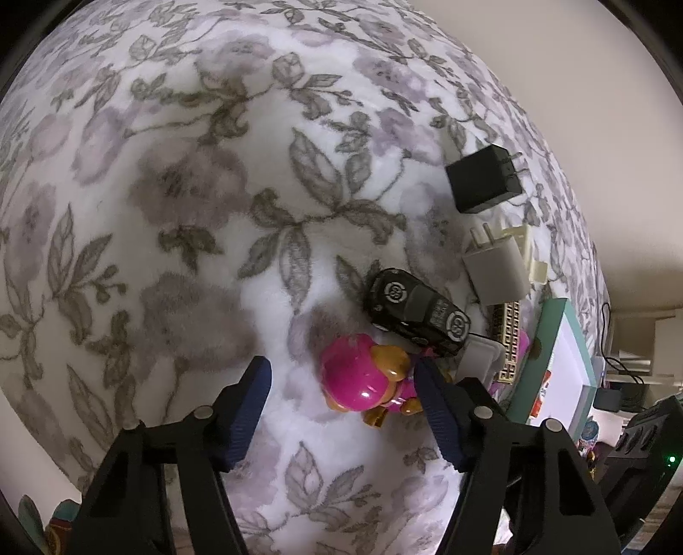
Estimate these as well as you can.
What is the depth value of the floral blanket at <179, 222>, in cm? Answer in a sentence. From the lens, the floral blanket at <179, 222> is about 11.4 cm away.
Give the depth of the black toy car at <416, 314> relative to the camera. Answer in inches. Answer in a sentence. The black toy car at <416, 314> has a depth from the camera of 5.4 in.
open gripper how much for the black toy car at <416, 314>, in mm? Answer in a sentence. The true width of the black toy car at <416, 314> is 34 mm.
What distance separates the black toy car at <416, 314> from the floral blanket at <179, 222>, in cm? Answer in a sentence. As the crow flies, the black toy car at <416, 314> to the floral blanket at <179, 222> is 13.6 cm.
